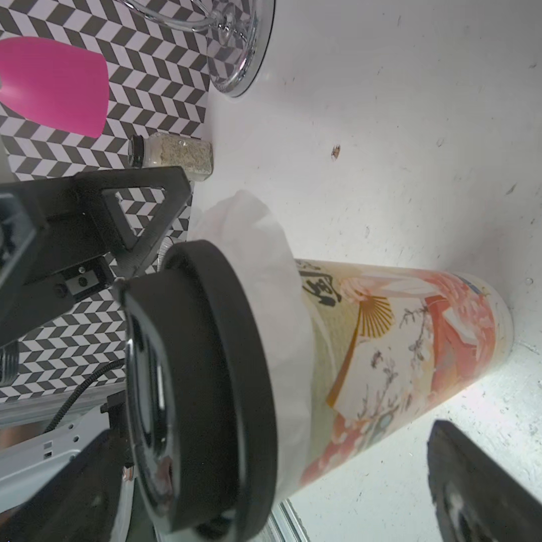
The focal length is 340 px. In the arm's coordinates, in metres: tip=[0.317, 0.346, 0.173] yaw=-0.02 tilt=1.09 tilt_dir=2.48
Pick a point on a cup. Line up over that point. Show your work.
Cup: pixel (398, 346)
Where the gripper would land: (474, 373)
Offset right in the image ≈ 0.014 m, after correcting for the viewing angle (in raw pixels, the point is left of the landing spot)
Offset up in the image ≈ 0.021 m
Image right, in the arm's axes = (cos(yaw), sin(yaw)) = (cos(-0.02), sin(-0.02)) = (1.000, -0.020)
Image up, in the arm's axes = (-sin(yaw), cos(yaw)) = (0.020, 1.000)
Move = offset right × image right + offset up × image up = 0.014 × (1.000, -0.020) + 0.021 × (0.020, 1.000) = (0.014, 0.021) m
Goal = tip + move = (0.317, 0.346) + (0.014, 0.021) = (0.331, 0.367) m
Distance to move = √(0.014² + 0.021²) = 0.025 m
Lined up before the move (within 0.02 m)? 0.025 ≥ 0.02, so no
